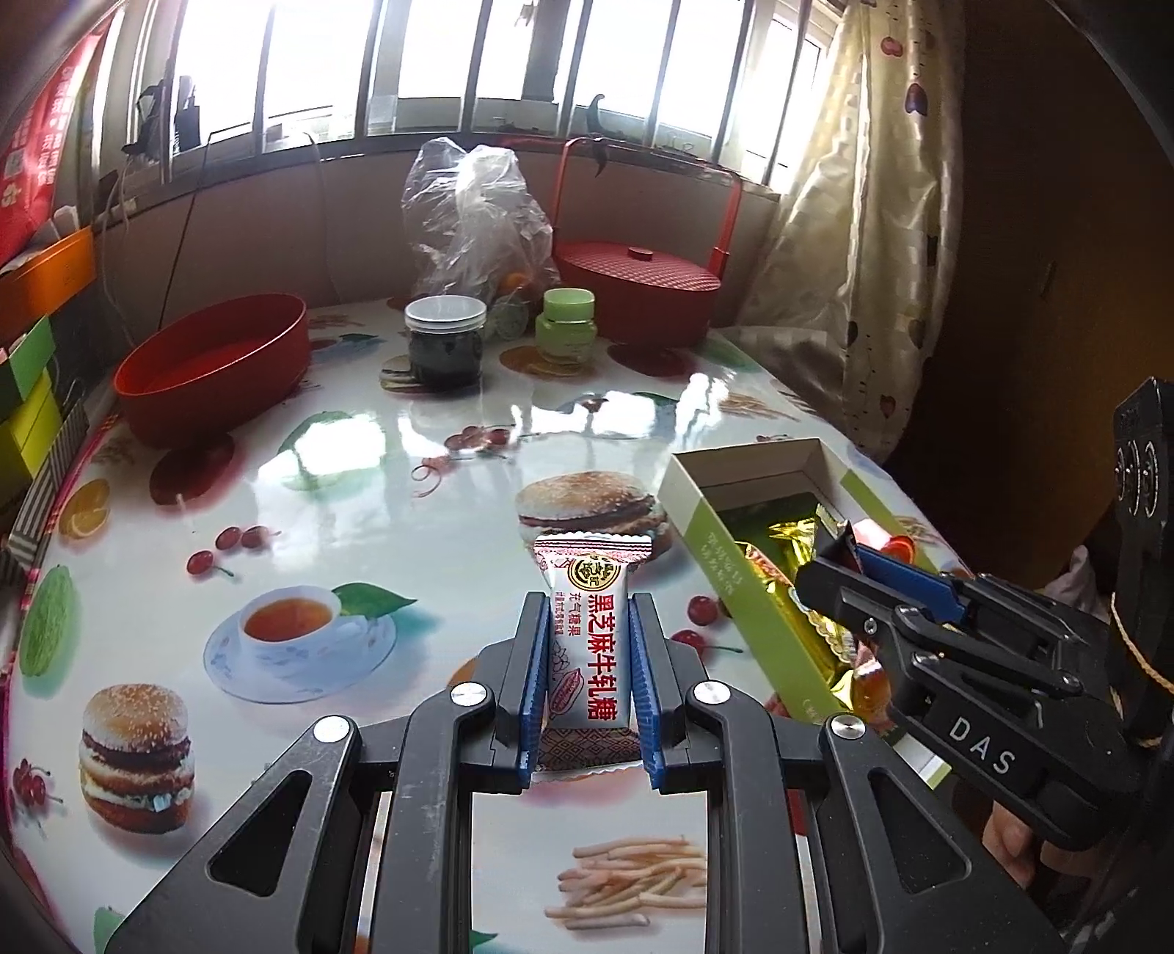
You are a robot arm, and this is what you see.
narrower than 0.034 m, the green jar?

no

What depth does the camera see the green jar at, in m? Leave out the unit.

0.398

Can you tell me whether the plastic bag seen at (478, 233) or the red basket seen at (654, 299) is closer to the camera?

plastic bag

Pick the farther one: the white lid or the red bowl.

white lid

